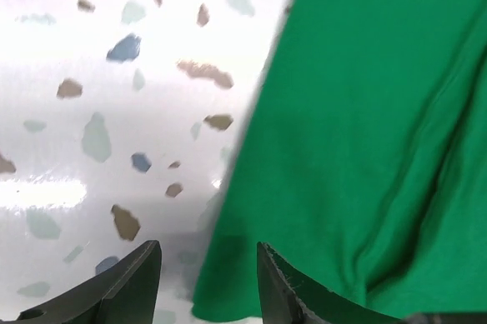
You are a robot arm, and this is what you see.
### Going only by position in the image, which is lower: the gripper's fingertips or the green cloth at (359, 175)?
the gripper's fingertips

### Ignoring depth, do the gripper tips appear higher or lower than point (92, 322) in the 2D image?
higher

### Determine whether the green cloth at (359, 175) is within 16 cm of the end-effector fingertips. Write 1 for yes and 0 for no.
1

